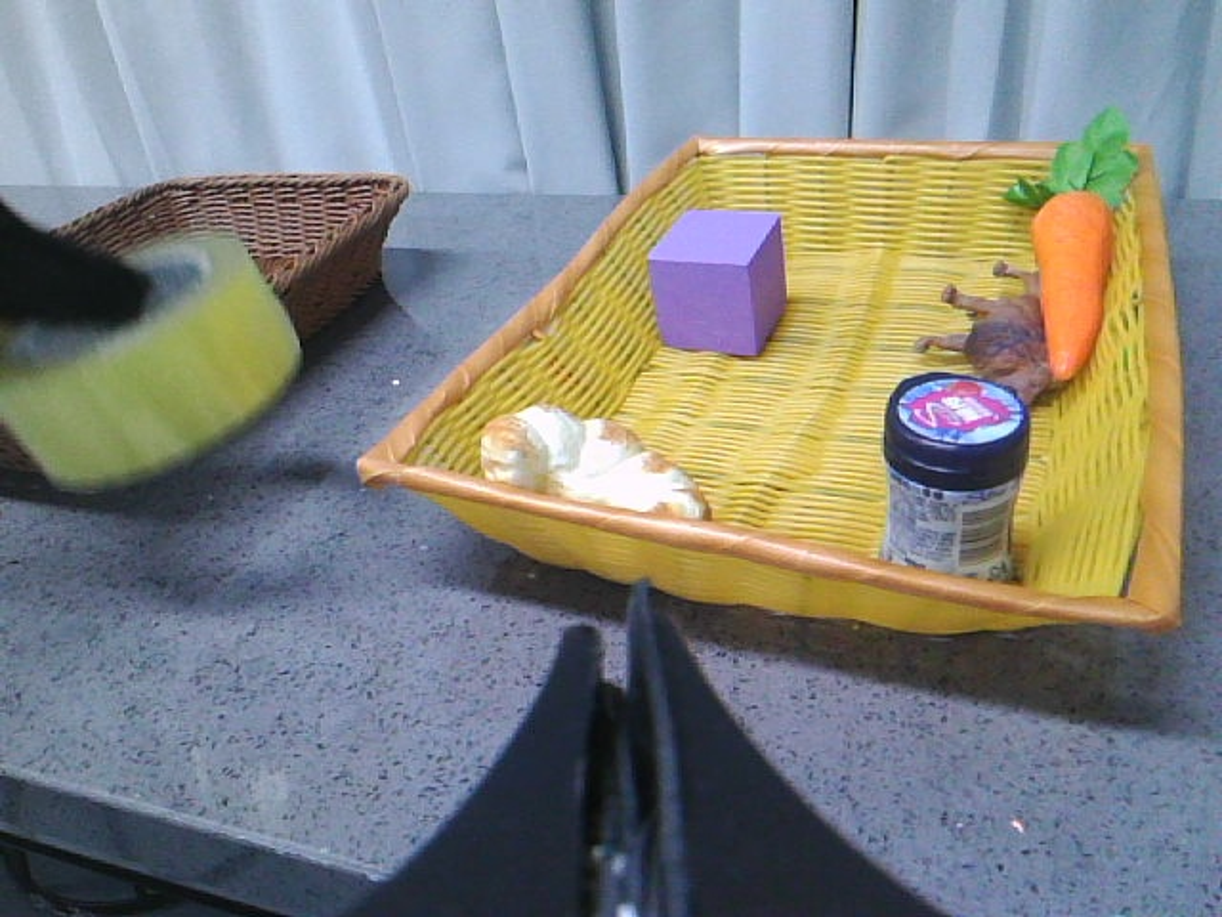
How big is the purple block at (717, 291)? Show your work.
Actual size ≈ 8.2 cm
Opposite edges: (717, 211), (717, 350)
Apparent size = 350 - 211 = 139 px
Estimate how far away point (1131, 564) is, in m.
0.301
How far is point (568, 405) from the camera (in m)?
0.483
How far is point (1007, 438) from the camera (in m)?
0.315
